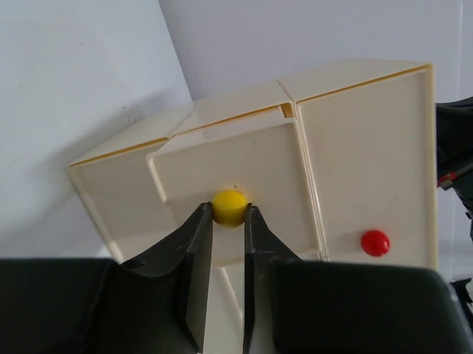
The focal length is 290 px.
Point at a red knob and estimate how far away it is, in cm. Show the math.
Location: (375, 241)
Endpoints: (361, 243), (389, 243)
Span in the image = 389 - 361 = 28 px
Real span ~ 1.9 cm
Distance from the camera = focal length * real span / span in the image = 290 * 1.9 / 28 = 19.7 cm
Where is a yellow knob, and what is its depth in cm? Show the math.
Location: (229, 204)
Endpoints: (229, 190), (229, 226)
Span in the image = 226 - 190 = 36 px
Real span ~ 1.9 cm
Distance from the camera = focal length * real span / span in the image = 290 * 1.9 / 36 = 15.3 cm
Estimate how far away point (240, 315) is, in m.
0.247
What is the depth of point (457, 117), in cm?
25.0
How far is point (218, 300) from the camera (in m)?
0.242
